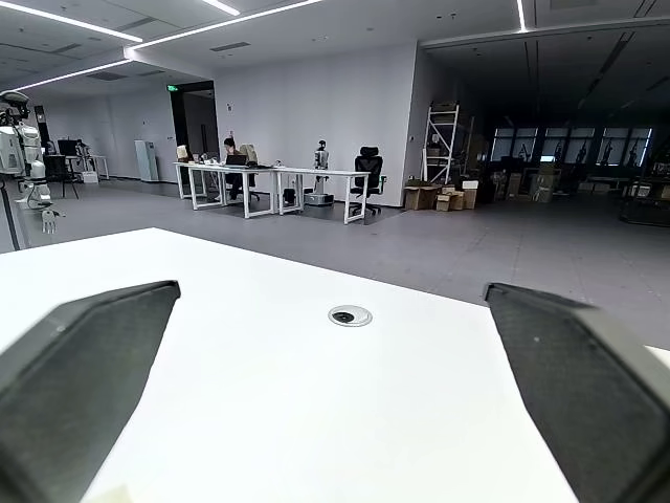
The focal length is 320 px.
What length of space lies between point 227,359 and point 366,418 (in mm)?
161

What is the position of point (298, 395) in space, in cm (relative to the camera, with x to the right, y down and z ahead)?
(-3.2, 11.4, 28.6)

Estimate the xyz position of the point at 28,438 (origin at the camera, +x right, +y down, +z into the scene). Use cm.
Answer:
(-4.8, 2.7, 4.9)

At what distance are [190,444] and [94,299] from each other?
214 mm

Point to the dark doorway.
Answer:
(200,131)

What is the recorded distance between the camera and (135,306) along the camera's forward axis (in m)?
0.076

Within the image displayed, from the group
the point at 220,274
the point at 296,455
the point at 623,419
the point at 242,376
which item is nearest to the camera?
the point at 623,419

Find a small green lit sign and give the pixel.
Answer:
[170, 88]

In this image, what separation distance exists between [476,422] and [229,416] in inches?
7.87

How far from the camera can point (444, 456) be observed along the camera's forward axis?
8.92 inches

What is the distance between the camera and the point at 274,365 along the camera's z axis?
0.328 m

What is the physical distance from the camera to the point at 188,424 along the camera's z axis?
0.251 meters

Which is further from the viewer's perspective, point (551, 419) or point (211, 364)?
point (211, 364)

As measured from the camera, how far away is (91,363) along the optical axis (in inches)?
2.42

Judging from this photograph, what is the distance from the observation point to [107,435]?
0.065m

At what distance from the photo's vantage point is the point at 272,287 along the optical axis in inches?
20.46

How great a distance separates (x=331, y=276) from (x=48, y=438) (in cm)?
52.4

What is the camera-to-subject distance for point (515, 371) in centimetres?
8.3

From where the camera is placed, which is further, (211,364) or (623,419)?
(211,364)
